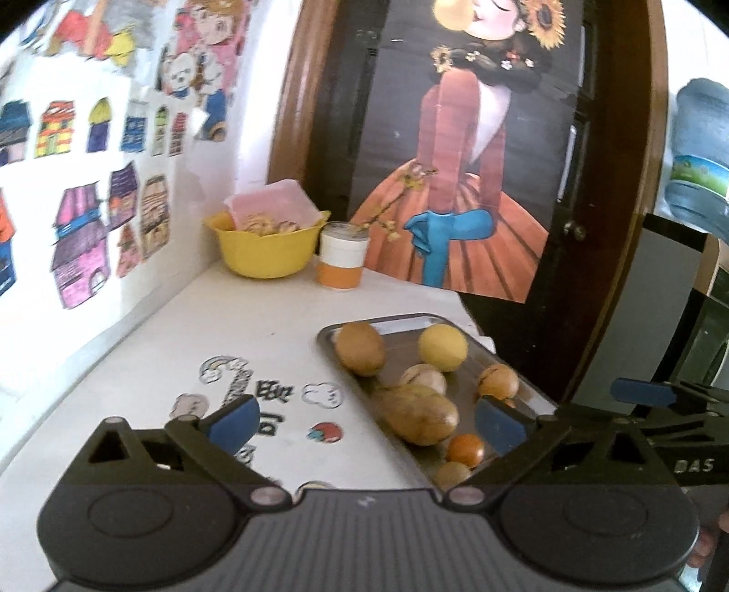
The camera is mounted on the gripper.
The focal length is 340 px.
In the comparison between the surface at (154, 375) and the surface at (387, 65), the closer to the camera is the surface at (154, 375).
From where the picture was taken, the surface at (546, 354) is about 103.2 cm away.
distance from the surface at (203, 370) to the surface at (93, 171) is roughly 23.5 cm
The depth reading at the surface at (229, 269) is 58.9 cm.
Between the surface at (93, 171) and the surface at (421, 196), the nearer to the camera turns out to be the surface at (93, 171).
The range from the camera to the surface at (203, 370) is 32.7 cm.
